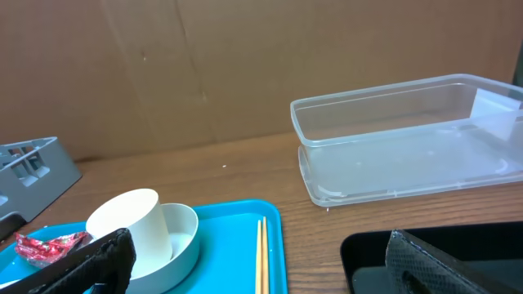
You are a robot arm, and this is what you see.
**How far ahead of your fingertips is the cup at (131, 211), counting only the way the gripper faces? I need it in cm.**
16.2 cm.

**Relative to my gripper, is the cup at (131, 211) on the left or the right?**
Left.

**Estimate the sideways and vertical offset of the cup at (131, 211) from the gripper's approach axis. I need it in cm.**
14.1 cm left, then 11.6 cm down.

